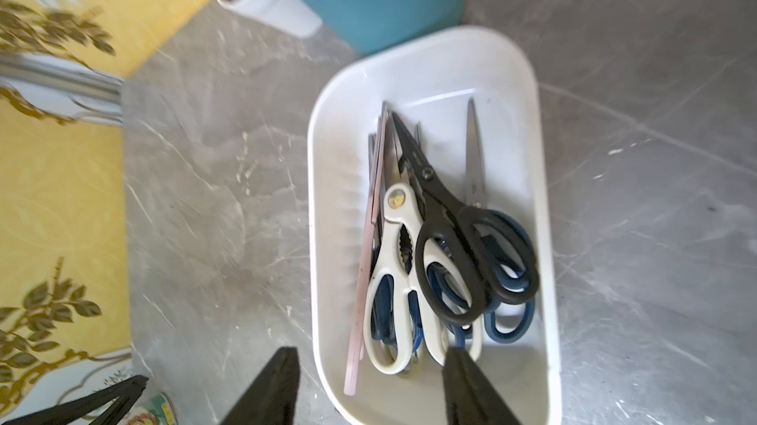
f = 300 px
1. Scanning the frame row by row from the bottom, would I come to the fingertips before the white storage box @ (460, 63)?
yes
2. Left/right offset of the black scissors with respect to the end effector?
6.0 cm to the right
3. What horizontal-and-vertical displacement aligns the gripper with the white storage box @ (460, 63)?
6.4 cm to the right, 7.2 cm up
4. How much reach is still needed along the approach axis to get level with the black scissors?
10.8 cm
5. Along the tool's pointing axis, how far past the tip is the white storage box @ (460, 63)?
15.3 cm
